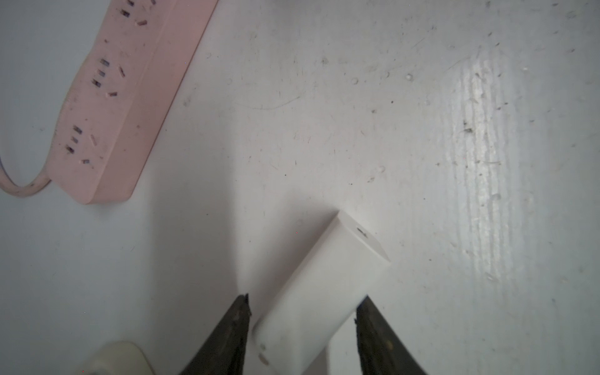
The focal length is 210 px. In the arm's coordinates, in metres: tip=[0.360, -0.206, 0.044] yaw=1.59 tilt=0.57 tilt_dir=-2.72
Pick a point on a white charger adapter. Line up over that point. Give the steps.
White charger adapter: at (328, 279)
Going straight down, the gripper lands at: (299, 302)
Gap right in the image ≈ 0.014 m
Gap up in the image ≈ 0.014 m
Image right, in the arm's axes = (cos(yaw), sin(yaw)) = (cos(1.59), sin(1.59)) = (-0.019, 1.000)
Image up, in the arm's axes = (-sin(yaw), cos(yaw)) = (-1.000, -0.019)
Move = gap right · image right + gap up · image up = 0.014 · (-0.019, 1.000) + 0.014 · (-1.000, -0.019) = (-0.014, 0.014) m
Target = tip + move = (0.360, -0.206) + (-0.014, 0.014) = (0.346, -0.192) m
Length of the move = √((-0.014)² + 0.014²) = 0.01980 m
Lined up before the move (within 0.02 m)? 0.01980 < 0.02, so yes
